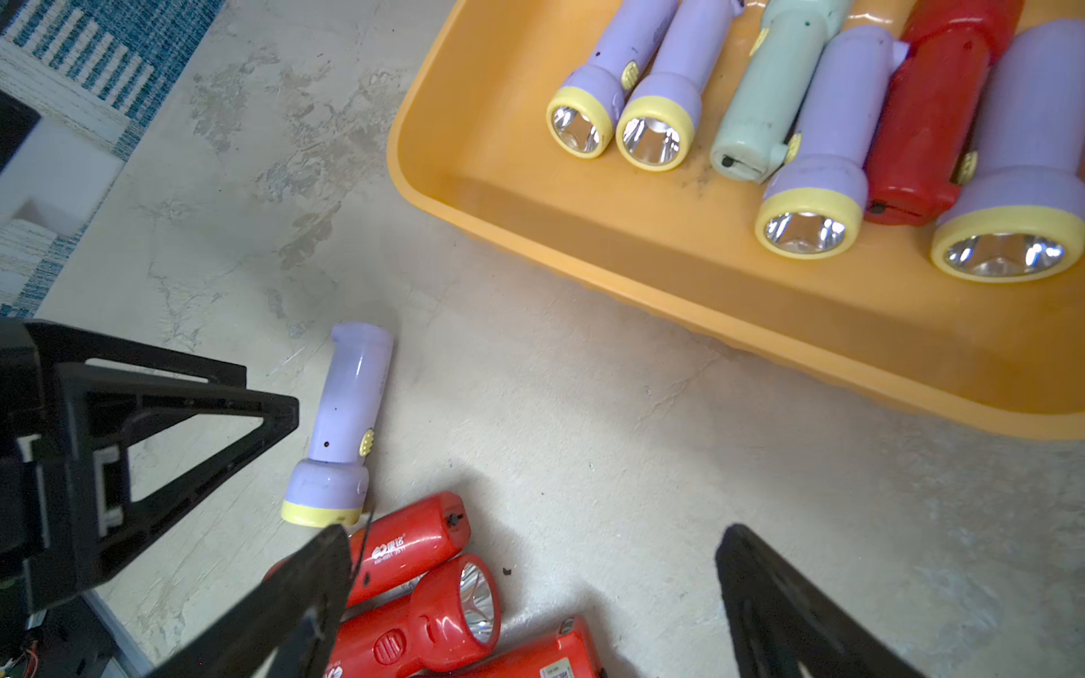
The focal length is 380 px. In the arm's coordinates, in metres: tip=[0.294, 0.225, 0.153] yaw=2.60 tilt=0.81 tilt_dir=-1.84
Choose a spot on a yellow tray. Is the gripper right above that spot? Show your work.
Yellow tray: pixel (970, 351)
Going straight down, the gripper lands at: (601, 505)
Offset right in the picture ≈ 0.187 m
Offset up in the picture ≈ 0.073 m
Picture right, in the arm's axes = (cos(yaw), sin(yaw)) = (cos(2.60), sin(2.60)) = (-0.857, 0.516)
Picture up, in the arm's axes = (-sin(yaw), cos(yaw)) = (-0.516, -0.857)
Move = offset right × picture right + offset up × picture up = 0.187 × (-0.857, 0.516) + 0.073 × (-0.516, -0.857) = (-0.198, 0.034) m
Target = tip + move = (0.294, 0.225) + (-0.198, 0.034) = (0.096, 0.259) m
Distance to move = √((-0.198)² + 0.034²) = 0.201 m
Lined up (within 0.02 m)? 0.201 ≥ 0.02, so no
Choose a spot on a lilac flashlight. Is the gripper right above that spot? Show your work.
Lilac flashlight: pixel (329, 481)
Going straight down, the gripper lands at: (601, 505)
Offset right in the picture ≈ -0.160 m
Offset up in the picture ≈ 0.010 m
Picture right, in the arm's axes = (cos(yaw), sin(yaw)) = (cos(2.60), sin(2.60)) = (-0.857, 0.516)
Picture up, in the arm's axes = (-sin(yaw), cos(yaw)) = (-0.516, -0.857)
Move = offset right × picture right + offset up × picture up = -0.160 × (-0.857, 0.516) + 0.010 × (-0.516, -0.857) = (0.132, -0.091) m
Target = tip + move = (0.294, 0.225) + (0.132, -0.091) = (0.426, 0.134) m
Distance to move = √(0.132² + (-0.091)²) = 0.160 m
Lined up (within 0.02 m)? 0.160 ≥ 0.02, so no
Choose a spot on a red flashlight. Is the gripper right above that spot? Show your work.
Red flashlight: pixel (958, 34)
Going straight down, the gripper lands at: (601, 505)
Offset right in the picture ≈ 0.197 m
Offset up in the picture ≈ 0.220 m
Picture right, in the arm's axes = (cos(yaw), sin(yaw)) = (cos(2.60), sin(2.60)) = (-0.857, 0.516)
Picture up, in the arm's axes = (-sin(yaw), cos(yaw)) = (-0.516, -0.857)
Move = offset right × picture right + offset up × picture up = 0.197 × (-0.857, 0.516) + 0.220 × (-0.516, -0.857) = (-0.282, -0.087) m
Target = tip + move = (0.294, 0.225) + (-0.282, -0.087) = (0.012, 0.138) m
Distance to move = √((-0.282)² + (-0.087)²) = 0.295 m
Lined up (within 0.02 m)? 0.295 ≥ 0.02, so no
